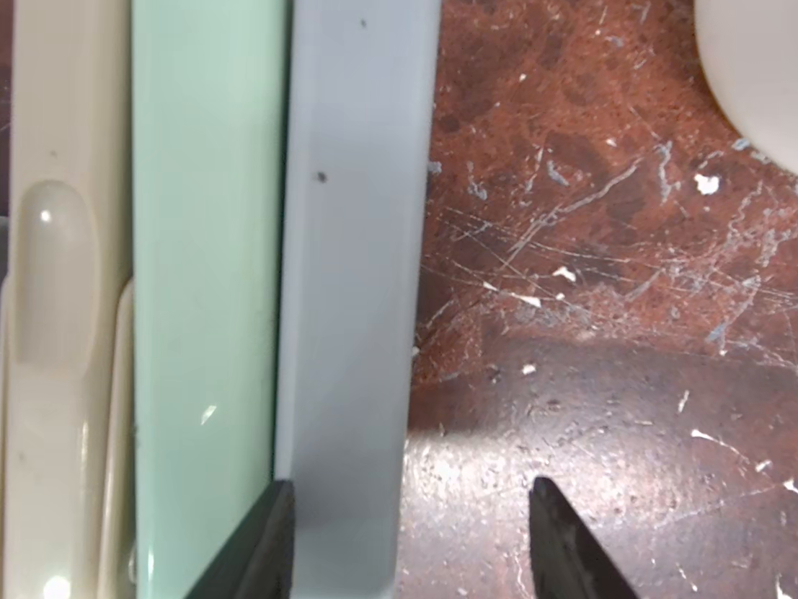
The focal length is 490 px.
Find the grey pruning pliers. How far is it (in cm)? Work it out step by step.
Position in the image: (357, 251)
Endpoints: (283, 261), (418, 272)
Span in the image = √((418 − 283)² + (272 − 261)²) = 135 px
True span ≈ 2.5 cm
Distance from the camera = focal length × true span ÷ span in the image = 490 × 2.5 ÷ 135 = 9.1 cm
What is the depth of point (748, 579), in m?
0.134
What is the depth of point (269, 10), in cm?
8.6
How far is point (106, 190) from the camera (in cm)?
9.0
